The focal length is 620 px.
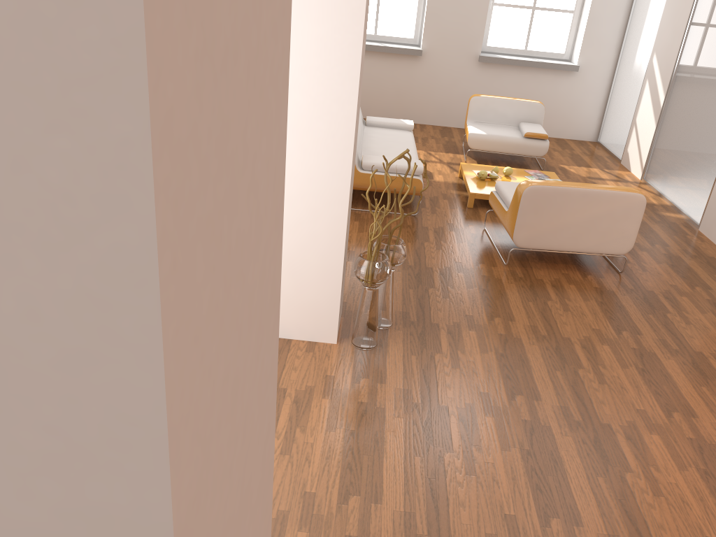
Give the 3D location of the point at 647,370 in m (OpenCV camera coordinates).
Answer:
(1.64, 0.58, 3.52)

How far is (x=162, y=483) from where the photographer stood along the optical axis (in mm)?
468

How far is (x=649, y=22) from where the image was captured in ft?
24.3

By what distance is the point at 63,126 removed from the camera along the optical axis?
13.9 inches

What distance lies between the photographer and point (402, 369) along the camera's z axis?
3.31 metres

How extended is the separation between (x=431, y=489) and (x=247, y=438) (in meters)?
1.94

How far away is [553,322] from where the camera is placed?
3.92 m

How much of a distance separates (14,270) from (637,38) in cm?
871

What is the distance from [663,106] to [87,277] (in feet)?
24.6

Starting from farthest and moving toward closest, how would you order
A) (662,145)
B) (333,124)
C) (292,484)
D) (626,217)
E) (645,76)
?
(645,76) → (662,145) → (626,217) → (333,124) → (292,484)

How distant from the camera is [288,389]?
306 cm

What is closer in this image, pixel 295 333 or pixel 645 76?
pixel 295 333

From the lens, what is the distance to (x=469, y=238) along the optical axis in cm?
508

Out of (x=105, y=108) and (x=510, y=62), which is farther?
(x=510, y=62)

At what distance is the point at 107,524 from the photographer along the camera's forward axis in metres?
0.49

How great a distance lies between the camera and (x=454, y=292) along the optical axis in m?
4.17

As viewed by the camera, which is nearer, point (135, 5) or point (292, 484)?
point (135, 5)

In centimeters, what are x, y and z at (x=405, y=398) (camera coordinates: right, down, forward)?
(23, 65, 309)

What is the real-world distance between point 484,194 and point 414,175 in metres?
0.76

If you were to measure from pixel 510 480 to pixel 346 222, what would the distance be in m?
1.44

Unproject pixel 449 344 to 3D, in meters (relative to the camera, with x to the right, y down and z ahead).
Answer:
(0.53, 0.44, 3.58)

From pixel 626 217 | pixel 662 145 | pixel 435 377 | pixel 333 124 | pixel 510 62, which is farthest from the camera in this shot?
pixel 510 62

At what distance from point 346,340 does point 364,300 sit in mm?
306
